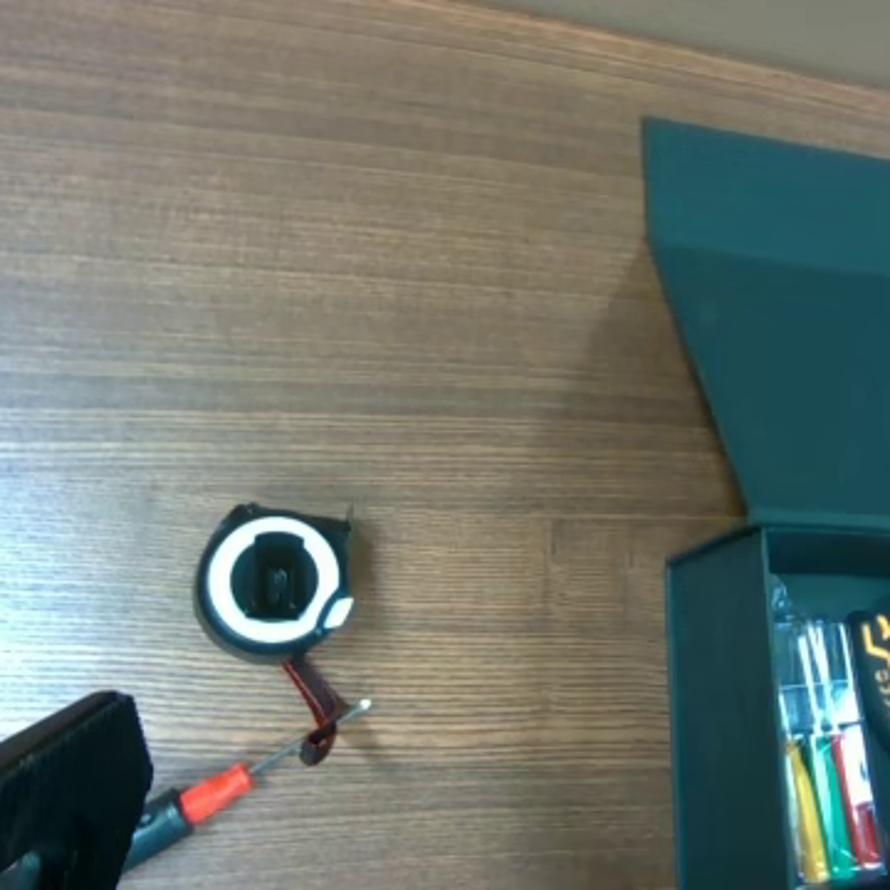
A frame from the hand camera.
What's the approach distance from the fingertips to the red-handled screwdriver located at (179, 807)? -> 122 millimeters
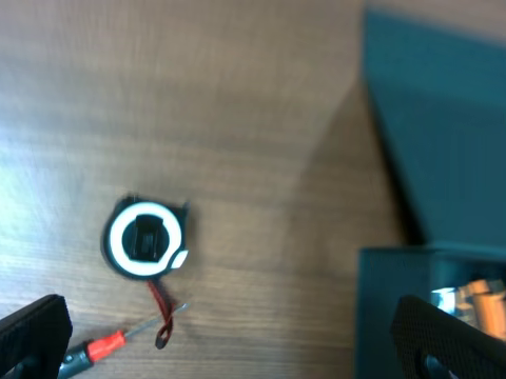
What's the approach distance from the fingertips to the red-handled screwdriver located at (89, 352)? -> 83 millimeters
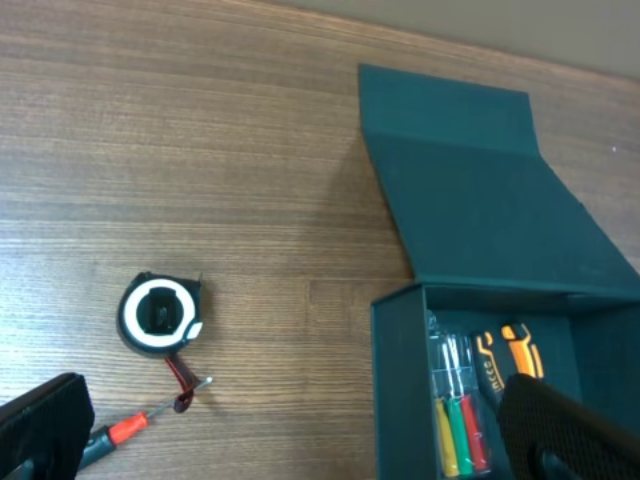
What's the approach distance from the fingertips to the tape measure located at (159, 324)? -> 160 millimeters
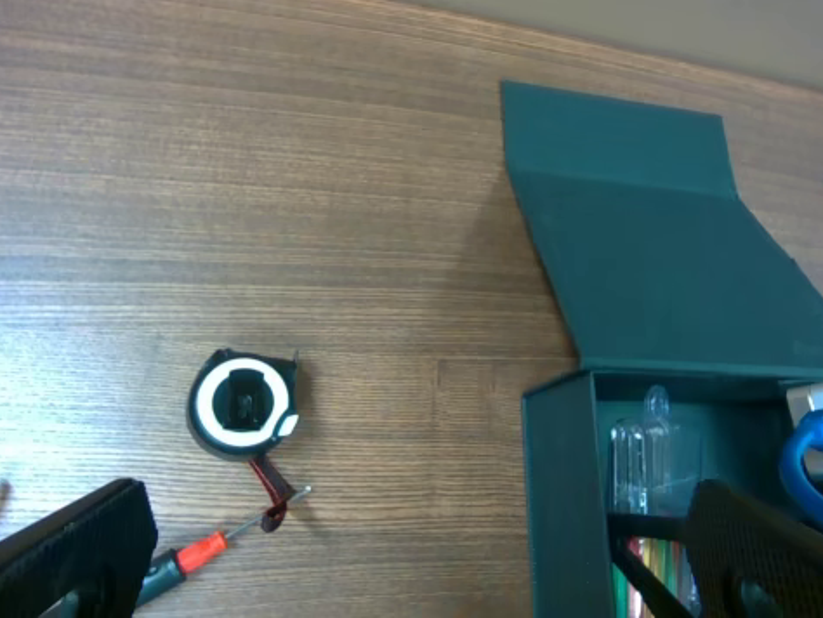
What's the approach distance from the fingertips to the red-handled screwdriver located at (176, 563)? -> 121 millimeters
